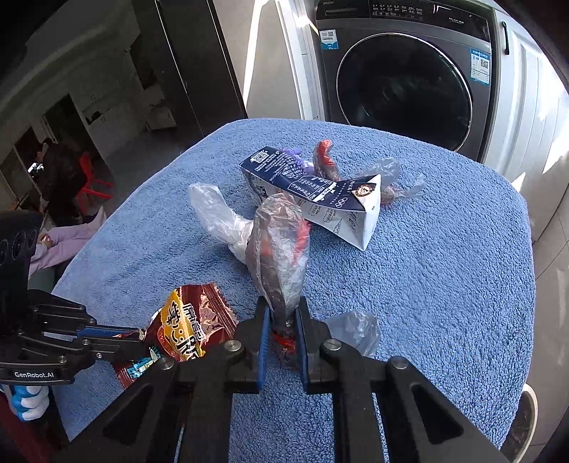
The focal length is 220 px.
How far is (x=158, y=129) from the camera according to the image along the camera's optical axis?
249.4 centimetres

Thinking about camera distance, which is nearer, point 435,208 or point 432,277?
point 432,277

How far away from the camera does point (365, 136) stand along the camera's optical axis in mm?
283

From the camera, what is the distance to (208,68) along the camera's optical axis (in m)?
0.829

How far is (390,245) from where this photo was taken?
6.45 inches

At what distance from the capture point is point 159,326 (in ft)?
0.434

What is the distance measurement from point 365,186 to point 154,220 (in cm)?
26.1

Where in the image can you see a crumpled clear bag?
[221,217]

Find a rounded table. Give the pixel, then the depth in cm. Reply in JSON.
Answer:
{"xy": [445, 285], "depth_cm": 13.1}

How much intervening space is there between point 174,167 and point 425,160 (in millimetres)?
402

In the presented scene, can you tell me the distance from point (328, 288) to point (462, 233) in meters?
0.140

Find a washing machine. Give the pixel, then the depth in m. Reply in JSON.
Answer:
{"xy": [405, 78], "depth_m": 0.433}

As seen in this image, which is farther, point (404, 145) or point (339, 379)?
point (404, 145)

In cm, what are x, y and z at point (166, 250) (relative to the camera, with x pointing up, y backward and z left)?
(-0.2, -21.4, 12.3)

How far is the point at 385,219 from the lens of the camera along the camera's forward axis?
0.182 meters

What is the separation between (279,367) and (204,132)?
1.593 metres

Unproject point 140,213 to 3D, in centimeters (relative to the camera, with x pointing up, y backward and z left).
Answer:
(5.2, -28.4, 21.5)

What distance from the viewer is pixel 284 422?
102mm

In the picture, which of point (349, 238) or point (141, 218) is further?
point (141, 218)

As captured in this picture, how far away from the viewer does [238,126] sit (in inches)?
16.35
